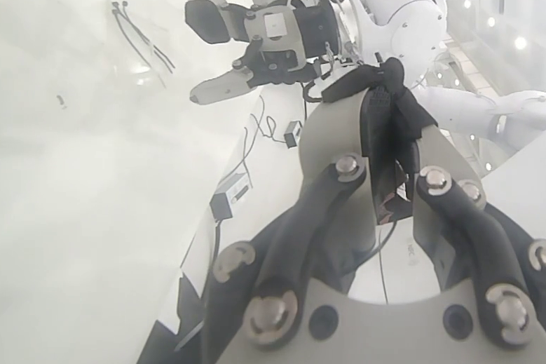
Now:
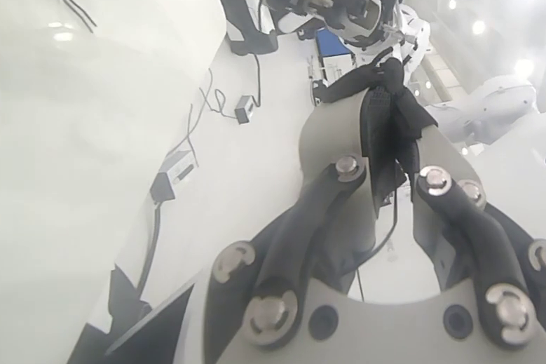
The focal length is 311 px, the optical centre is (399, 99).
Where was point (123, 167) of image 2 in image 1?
[191, 179]
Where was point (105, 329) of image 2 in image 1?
[174, 329]
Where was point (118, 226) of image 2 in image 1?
[187, 227]
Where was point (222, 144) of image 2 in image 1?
[274, 166]
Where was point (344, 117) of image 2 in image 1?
moved
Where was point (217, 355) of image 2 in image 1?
on the gripper
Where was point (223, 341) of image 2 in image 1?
on the gripper
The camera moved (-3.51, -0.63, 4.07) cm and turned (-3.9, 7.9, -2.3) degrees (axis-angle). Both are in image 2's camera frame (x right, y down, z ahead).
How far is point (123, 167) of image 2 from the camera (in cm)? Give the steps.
Match in image 1: (191, 179)
Lens distortion: small
With the camera's turn undone = (191, 179) rotated by (3.9, -7.9, 2.3) degrees = (123, 154)
Shift in y = 154 - 167 = -13 px
Pixels from centre = 154 - 99 = 55 px
Depth = (focal length · move down - pixels from centre · move ahead) / shift = (311 · (-0.63) - 55 · 4.07) / (-13) = (-195.93 - 223.85) / (-13) = -419.78 / (-13) = 32.3 cm
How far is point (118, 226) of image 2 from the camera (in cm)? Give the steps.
Match in image 1: (187, 227)
Lens distortion: small
With the camera's turn undone = (187, 227) rotated by (3.9, -7.9, 2.3) degrees = (119, 206)
Shift in y = 206 - 226 = -20 px
Pixels from centre = 206 - 99 = 107 px
Depth = (focal length · move down - pixels from centre · move ahead) / shift = (311 · (-0.63) - 107 · 4.07) / (-20) = (-195.93 - 435.49) / (-20) = -631.42 / (-20) = 31.6 cm
